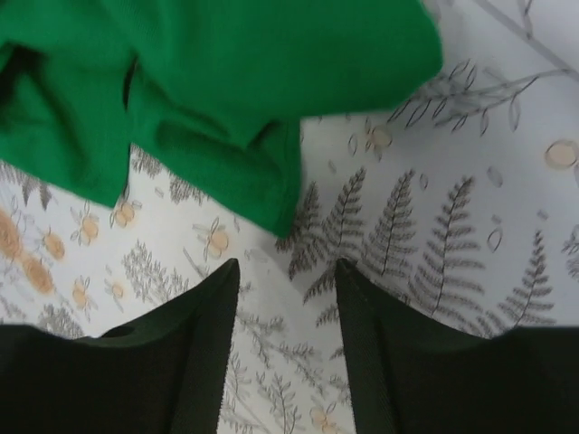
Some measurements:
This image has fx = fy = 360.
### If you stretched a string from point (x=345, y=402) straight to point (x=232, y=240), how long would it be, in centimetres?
10 cm.

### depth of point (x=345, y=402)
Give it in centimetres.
17 cm.

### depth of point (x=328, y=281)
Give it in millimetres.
157 mm.

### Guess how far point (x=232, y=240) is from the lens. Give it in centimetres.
17 cm.

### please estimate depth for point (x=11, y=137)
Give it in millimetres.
177 mm.

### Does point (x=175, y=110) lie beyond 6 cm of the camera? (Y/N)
Y.

